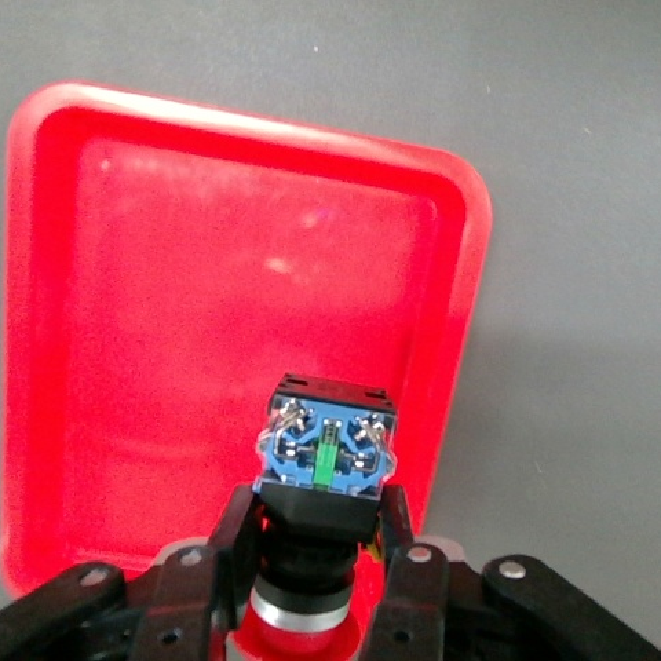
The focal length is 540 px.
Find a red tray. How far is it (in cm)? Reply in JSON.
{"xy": [201, 251], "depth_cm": 32.2}
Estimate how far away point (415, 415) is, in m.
0.34
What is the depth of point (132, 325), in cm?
33.2
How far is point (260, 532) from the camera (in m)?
0.15
